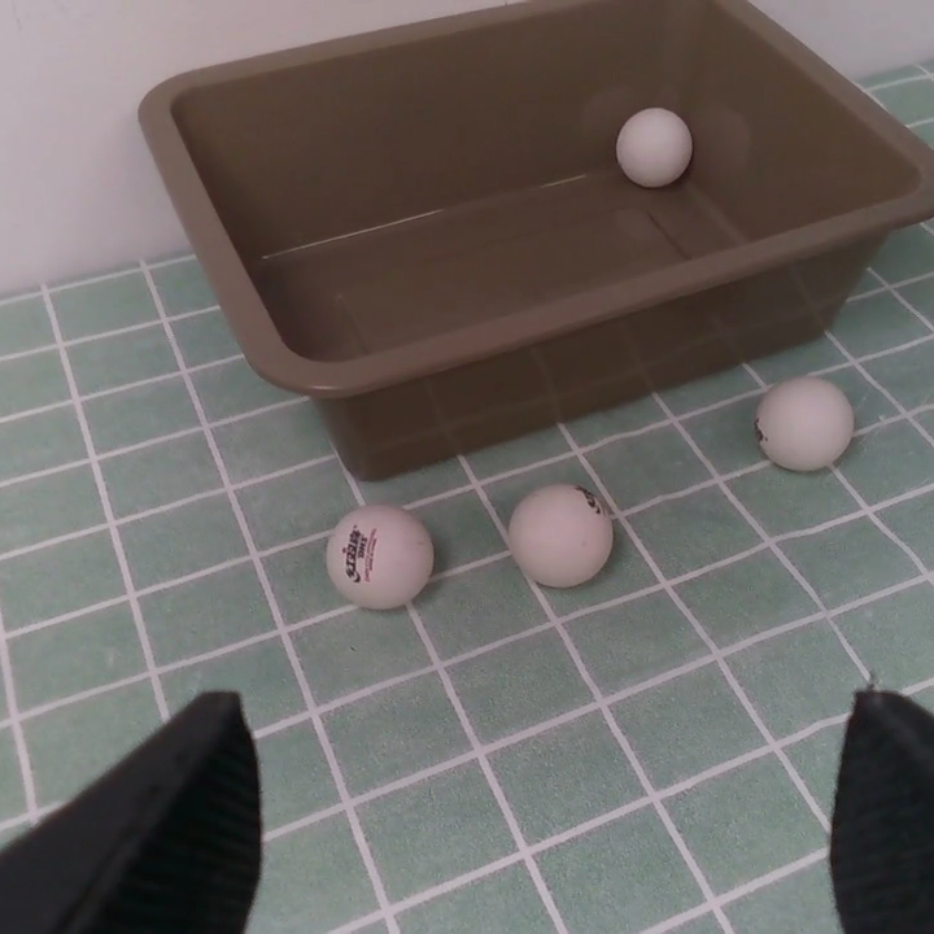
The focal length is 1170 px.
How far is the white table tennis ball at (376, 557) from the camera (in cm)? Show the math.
True size ≈ 3.9 cm
Edge pixels: (326, 557), (433, 557)
Apparent size = 433 - 326 = 107 px
Depth = focal length · true size / apparent size = 1170 · 3.9 / 107 = 42.6 cm
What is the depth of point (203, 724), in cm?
10.6
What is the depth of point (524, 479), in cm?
49.3
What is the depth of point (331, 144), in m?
0.569
